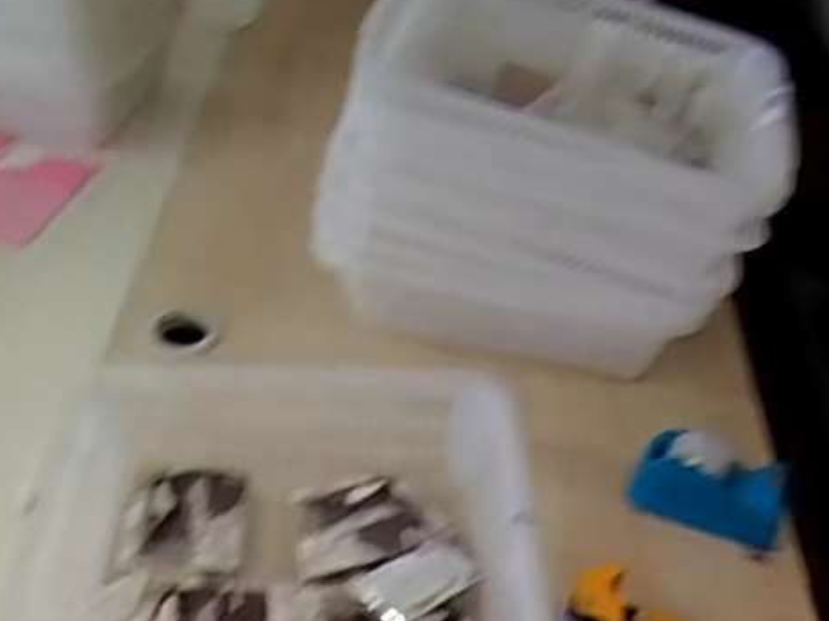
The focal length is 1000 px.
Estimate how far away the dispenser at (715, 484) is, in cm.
80.4
